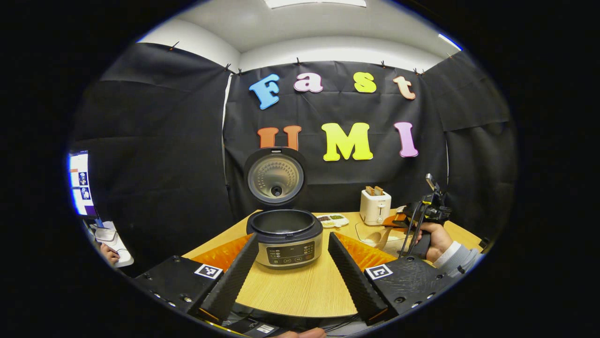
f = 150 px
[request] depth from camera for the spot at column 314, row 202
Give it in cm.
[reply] 97.1 cm
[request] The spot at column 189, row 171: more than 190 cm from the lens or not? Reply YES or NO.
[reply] NO
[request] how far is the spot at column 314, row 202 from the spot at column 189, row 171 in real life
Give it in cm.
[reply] 86.5 cm
